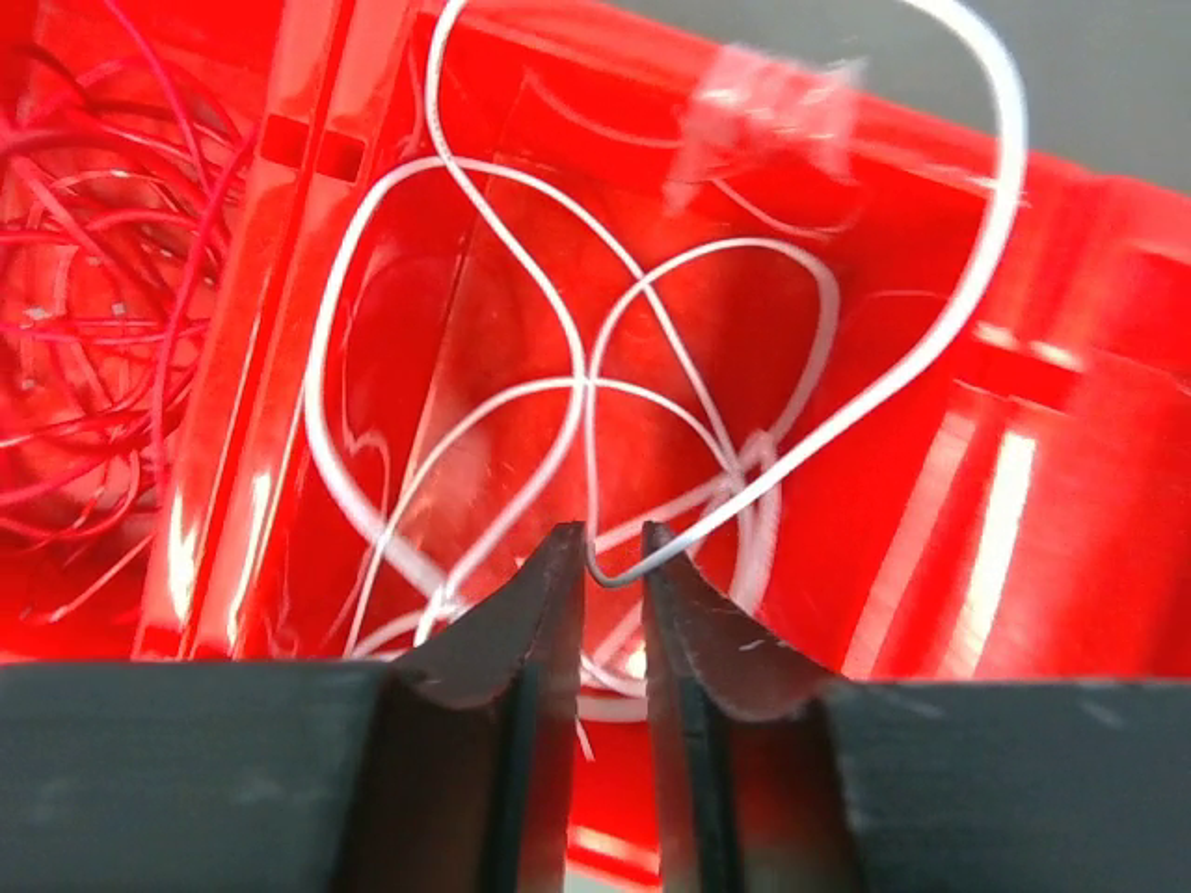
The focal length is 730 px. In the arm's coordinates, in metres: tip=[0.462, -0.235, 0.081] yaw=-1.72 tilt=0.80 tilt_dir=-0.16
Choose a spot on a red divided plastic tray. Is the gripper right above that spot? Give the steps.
Red divided plastic tray: pixel (994, 529)
Going straight down, the gripper lands at: (608, 503)
Offset right in the picture ≈ 0.065 m
Offset up in the picture ≈ 0.007 m, ignoring height (the point only appears below the landing spot because of the viewpoint)
Picture right, in the arm's axes = (cos(yaw), sin(yaw)) = (cos(-1.72), sin(-1.72)) = (-0.149, -0.989)
Picture up, in the arm's axes = (-sin(yaw), cos(yaw)) = (0.989, -0.149)
Move = offset right · picture right + offset up · picture up = 0.065 · (-0.149, -0.989) + 0.007 · (0.989, -0.149) = (-0.003, -0.065) m
Goal = tip + move = (0.462, -0.235) + (-0.003, -0.065) = (0.459, -0.300) m
Distance to move = √((-0.003)² + (-0.065)²) = 0.065 m
Lined up (within 0.02 m)? 0.065 ≥ 0.02, so no
